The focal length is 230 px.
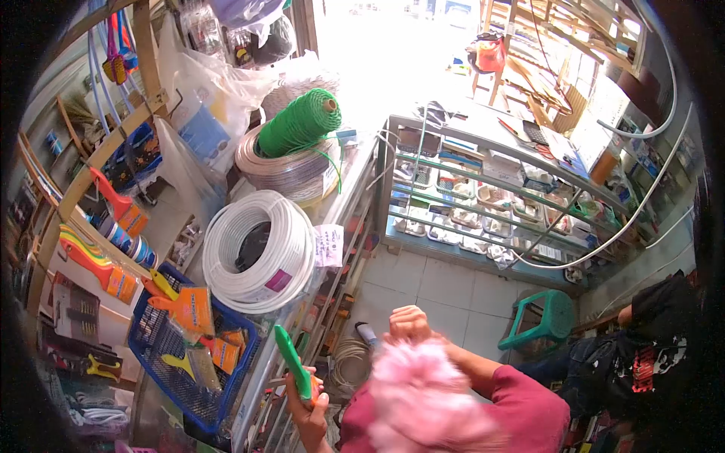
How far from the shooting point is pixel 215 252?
1.354ft

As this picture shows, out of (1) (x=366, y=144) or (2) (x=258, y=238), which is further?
(1) (x=366, y=144)

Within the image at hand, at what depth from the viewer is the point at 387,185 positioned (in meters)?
1.16

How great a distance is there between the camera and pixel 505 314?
4.260 ft

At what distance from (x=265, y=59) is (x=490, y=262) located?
1.73 m

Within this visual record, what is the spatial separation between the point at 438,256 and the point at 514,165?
0.80 m

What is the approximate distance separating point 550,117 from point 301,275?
436.1cm

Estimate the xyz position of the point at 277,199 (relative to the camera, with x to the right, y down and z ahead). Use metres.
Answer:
(-0.159, -0.053, 0.422)

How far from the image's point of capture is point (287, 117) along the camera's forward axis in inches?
17.24

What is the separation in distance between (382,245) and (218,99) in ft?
4.50

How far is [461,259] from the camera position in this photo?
1490 millimetres

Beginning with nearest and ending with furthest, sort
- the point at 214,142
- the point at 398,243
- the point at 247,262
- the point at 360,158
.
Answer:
the point at 247,262, the point at 214,142, the point at 360,158, the point at 398,243

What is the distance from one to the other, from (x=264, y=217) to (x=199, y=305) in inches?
9.32

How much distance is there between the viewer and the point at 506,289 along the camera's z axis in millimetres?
1321

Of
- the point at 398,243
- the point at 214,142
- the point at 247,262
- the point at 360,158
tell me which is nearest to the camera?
the point at 247,262

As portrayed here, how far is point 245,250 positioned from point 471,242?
1474 mm

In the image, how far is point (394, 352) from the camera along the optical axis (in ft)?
0.80

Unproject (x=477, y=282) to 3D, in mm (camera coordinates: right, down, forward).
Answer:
(800, 378, 1405)

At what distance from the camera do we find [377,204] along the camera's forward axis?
1236 millimetres

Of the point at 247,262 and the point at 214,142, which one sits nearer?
the point at 247,262

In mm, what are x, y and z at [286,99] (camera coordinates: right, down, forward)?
(-236, -410, 633)

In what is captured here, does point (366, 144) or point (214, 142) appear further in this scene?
point (366, 144)

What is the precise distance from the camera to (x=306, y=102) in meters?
0.40
